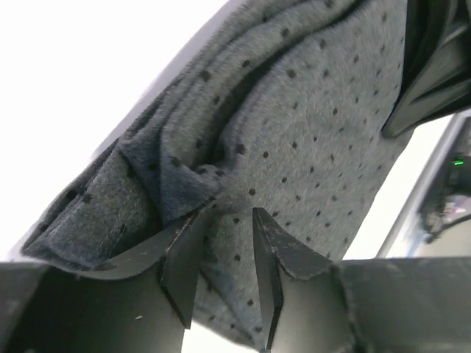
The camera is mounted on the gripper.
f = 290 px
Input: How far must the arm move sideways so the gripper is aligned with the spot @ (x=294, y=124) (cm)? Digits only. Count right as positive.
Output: +3.7
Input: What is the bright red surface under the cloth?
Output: The surface under the cloth isn't bright red; it's white or very pale.
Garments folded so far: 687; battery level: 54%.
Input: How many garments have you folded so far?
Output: I have folded 687 garments so far.
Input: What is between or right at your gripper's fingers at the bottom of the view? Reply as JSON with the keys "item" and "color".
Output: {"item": "cloth", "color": "dark grey-blue"}
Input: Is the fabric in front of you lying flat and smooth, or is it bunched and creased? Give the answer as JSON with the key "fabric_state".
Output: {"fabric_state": "bunched and creased"}
